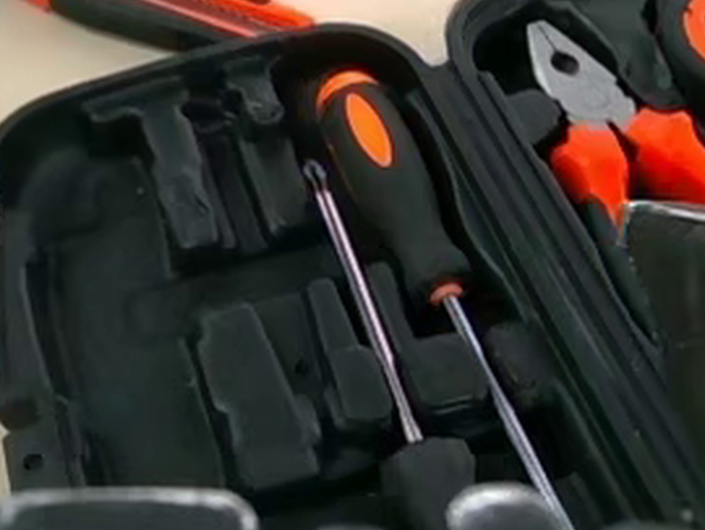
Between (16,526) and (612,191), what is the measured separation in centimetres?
25.5

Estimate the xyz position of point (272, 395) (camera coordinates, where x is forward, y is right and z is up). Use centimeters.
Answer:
(25.4, -2.0, -3.1)

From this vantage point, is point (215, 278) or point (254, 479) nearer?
point (254, 479)

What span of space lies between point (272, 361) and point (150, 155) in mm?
82

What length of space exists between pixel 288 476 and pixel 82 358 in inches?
2.78

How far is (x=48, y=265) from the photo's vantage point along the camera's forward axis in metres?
0.293

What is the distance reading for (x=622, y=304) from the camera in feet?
0.868

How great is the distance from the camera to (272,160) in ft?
1.013

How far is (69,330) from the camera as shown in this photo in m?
0.284

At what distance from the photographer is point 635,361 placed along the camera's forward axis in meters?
0.255

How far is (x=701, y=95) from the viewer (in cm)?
31.5

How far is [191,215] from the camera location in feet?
0.948

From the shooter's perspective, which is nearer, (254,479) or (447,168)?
(254,479)

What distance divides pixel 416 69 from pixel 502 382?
102 millimetres

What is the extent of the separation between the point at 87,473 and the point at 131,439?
0.86 inches

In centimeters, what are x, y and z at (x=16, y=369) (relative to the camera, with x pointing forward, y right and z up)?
(25.4, -8.4, -2.6)

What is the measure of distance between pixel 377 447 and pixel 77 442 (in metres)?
0.072

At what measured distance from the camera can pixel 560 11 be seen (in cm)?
33.8

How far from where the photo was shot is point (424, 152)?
12.08 inches

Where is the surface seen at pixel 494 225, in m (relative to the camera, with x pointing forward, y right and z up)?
(0.283, 0.038, 0.011)
